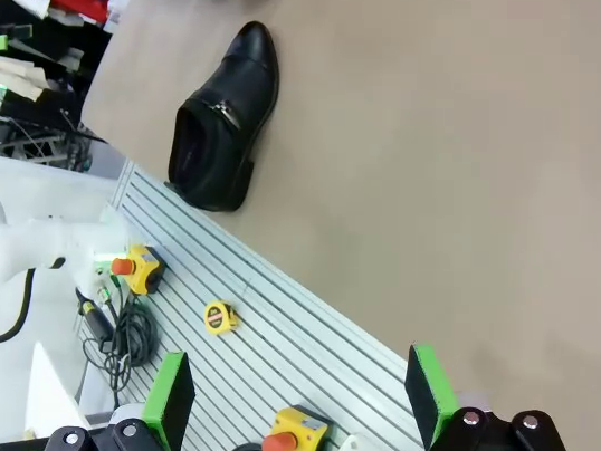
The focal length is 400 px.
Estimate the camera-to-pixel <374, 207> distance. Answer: 16.9 in.
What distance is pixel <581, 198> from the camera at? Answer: 12.2 in.
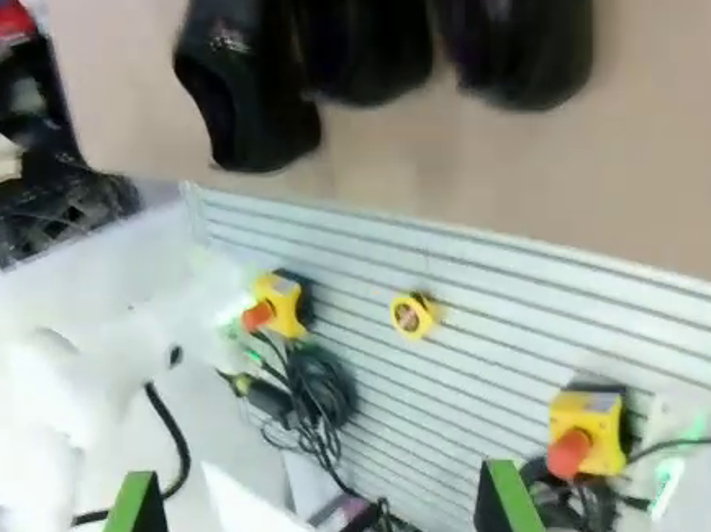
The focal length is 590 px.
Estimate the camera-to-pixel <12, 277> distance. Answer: 66.2 in.
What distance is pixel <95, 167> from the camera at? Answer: 35.9 in.
